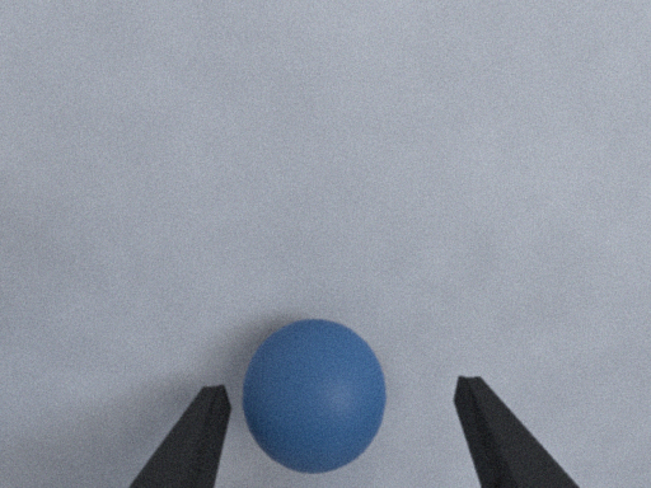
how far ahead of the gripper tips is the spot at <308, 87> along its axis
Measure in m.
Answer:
Approximately 0.038 m.
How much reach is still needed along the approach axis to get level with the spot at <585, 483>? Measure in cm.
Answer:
Something like 2.0 cm.
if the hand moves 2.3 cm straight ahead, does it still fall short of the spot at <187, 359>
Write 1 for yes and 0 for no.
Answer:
0
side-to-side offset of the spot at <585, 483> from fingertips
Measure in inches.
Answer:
About 5.0 in right, I think.
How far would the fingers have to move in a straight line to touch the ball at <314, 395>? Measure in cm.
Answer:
2.6 cm, roughly.
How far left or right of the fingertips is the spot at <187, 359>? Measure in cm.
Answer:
From here, 5.1 cm left.
